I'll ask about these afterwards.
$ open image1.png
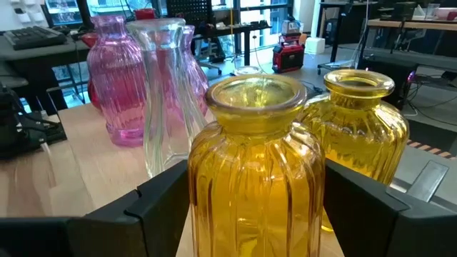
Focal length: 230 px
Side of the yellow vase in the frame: right.
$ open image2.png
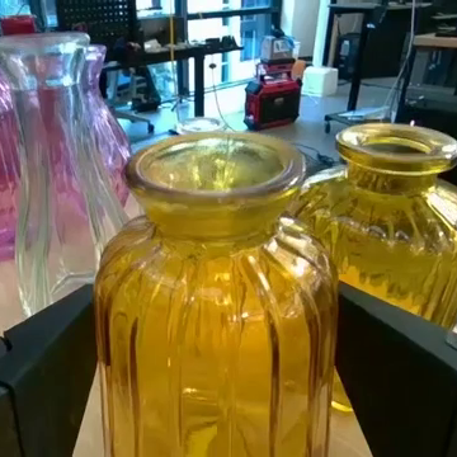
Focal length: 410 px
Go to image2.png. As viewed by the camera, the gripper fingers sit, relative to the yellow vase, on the left.
